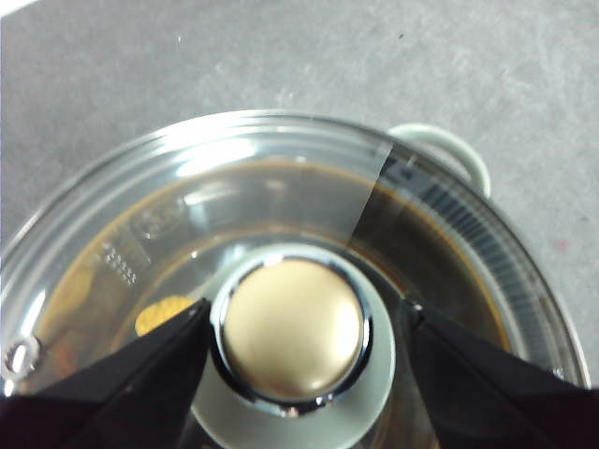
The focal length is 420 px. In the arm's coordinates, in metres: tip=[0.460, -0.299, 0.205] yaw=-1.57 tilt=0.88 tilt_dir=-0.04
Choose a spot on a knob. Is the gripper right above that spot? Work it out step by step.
Knob: pixel (292, 327)
Going straight down, the gripper lands at: (306, 310)
Error right in the image: about -0.004 m
Error up in the image: about -0.008 m
Image right, in the arm's axes = (cos(yaw), sin(yaw)) = (cos(-1.57), sin(-1.57)) = (0.001, -1.000)
Image up, in the arm's axes = (-sin(yaw), cos(yaw)) = (1.000, 0.001)
Move = error right * image right + error up * image up = -0.004 * (0.001, -1.000) + (-0.008) * (1.000, 0.001) = (-0.008, 0.004) m
New position = tip + move = (0.460, -0.299) + (-0.008, 0.004) = (0.452, -0.295) m
Distance to move = sqrt((-0.008)^2 + 0.004^2) = 0.009 m
Lined up (within 0.02 m)? 0.009 < 0.02, so yes
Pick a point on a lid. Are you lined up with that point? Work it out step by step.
Lid: pixel (282, 179)
Going straight down, the gripper lands at: (306, 310)
Error right in the image: about -0.010 m
Error up in the image: about 0.093 m
Image right, in the arm's axes = (cos(yaw), sin(yaw)) = (cos(-1.57), sin(-1.57)) = (0.001, -1.000)
Image up, in the arm's axes = (-sin(yaw), cos(yaw)) = (1.000, 0.001)
Move = error right * image right + error up * image up = -0.010 * (0.001, -1.000) + 0.093 * (1.000, 0.001) = (0.093, 0.010) m
New position = tip + move = (0.460, -0.299) + (0.093, 0.010) = (0.553, -0.289) m
Distance to move = sqrt(0.093^2 + 0.010^2) = 0.094 m
Lined up (within 0.02 m)? 0.094 >= 0.02, so no
